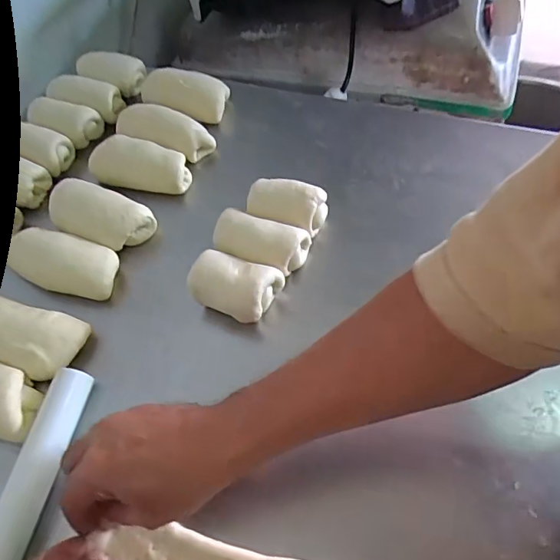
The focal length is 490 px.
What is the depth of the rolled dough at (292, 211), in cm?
50.3
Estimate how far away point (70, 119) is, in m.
0.575
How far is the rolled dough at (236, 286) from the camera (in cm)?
45.6
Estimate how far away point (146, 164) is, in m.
0.529
